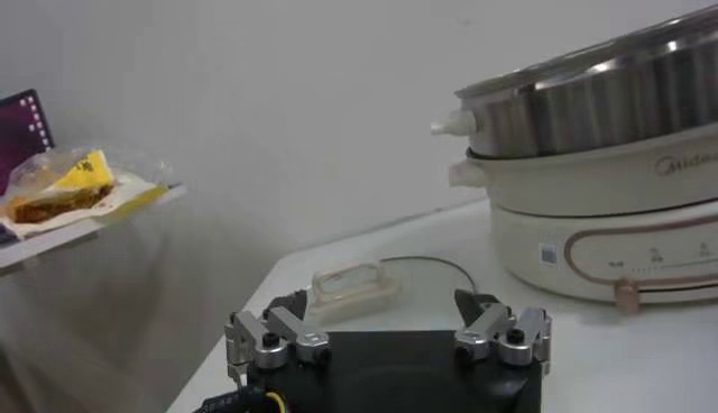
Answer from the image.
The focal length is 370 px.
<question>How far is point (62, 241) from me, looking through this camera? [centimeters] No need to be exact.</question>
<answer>Around 44 cm</answer>
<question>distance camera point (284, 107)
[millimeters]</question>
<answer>Around 722 mm</answer>
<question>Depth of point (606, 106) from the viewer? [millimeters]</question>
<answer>Around 271 mm</answer>
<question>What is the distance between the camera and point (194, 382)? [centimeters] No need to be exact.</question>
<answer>Around 43 cm</answer>
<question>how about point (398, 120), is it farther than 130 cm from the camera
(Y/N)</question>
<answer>N</answer>
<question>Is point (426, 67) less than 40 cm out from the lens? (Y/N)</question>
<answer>N</answer>
